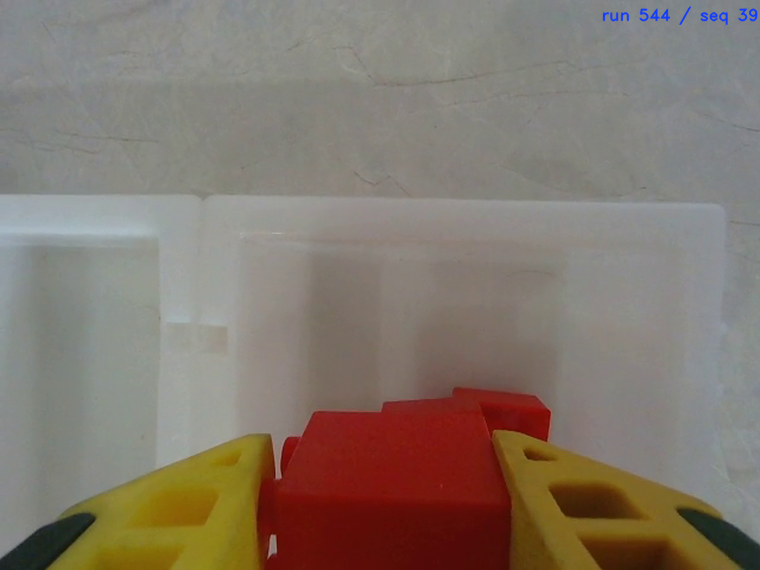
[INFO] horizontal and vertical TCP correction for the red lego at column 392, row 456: right 0.2 cm, then up 0.9 cm
